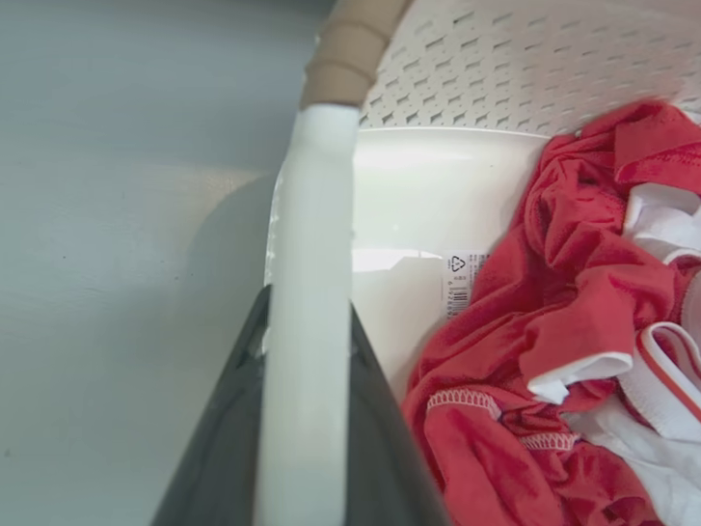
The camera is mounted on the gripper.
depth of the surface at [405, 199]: 200 millimetres
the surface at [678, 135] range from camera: 206 millimetres
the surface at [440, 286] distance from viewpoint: 203 millimetres
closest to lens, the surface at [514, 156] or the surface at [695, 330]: The surface at [695, 330]
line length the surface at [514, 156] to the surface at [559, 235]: 42 millimetres
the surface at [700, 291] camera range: 183 millimetres
